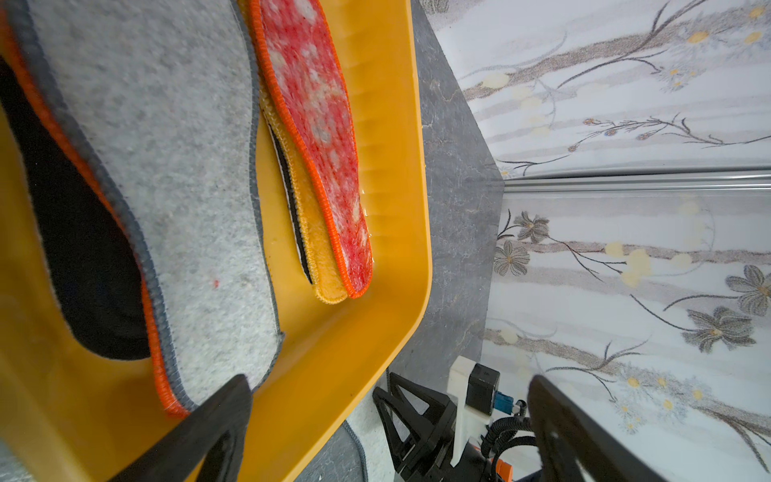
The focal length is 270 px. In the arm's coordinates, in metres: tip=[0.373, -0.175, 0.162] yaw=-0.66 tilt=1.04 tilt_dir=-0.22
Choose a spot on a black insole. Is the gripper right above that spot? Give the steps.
Black insole: at (89, 256)
Where the gripper would land: (236, 324)
Error right in the picture ≈ -0.049 m
Error up in the picture ≈ 0.040 m
Picture right, in the arm's axes = (cos(yaw), sin(yaw)) = (cos(-0.66), sin(-0.66)) = (0.790, -0.613)
Picture up, in the arm's axes = (-sin(yaw), cos(yaw)) = (0.613, 0.790)
Move = error right × picture right + error up × picture up = -0.049 × (0.790, -0.613) + 0.040 × (0.613, 0.790) = (-0.014, 0.062) m
New position = tip + move = (0.373, -0.175) + (-0.014, 0.062) = (0.359, -0.113) m
Distance to move = √((-0.014)² + 0.062²) = 0.064 m
Lined up (within 0.02 m)? 0.064 ≥ 0.02, so no
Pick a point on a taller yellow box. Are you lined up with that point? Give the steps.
Taller yellow box: at (81, 412)
Where the gripper would land: (236, 324)
Error right in the picture ≈ -0.058 m
Error up in the picture ≈ -0.022 m
Picture right, in the arm's axes = (cos(yaw), sin(yaw)) = (cos(-0.66), sin(-0.66)) = (0.790, -0.613)
Picture up, in the arm's axes = (-sin(yaw), cos(yaw)) = (0.613, 0.790)
Move = error right × picture right + error up × picture up = -0.058 × (0.790, -0.613) + (-0.022) × (0.613, 0.790) = (-0.059, 0.018) m
New position = tip + move = (0.373, -0.175) + (-0.059, 0.018) = (0.314, -0.157) m
Distance to move = √((-0.059)² + 0.018²) = 0.062 m
Lined up (within 0.02 m)? 0.062 ≥ 0.02, so no
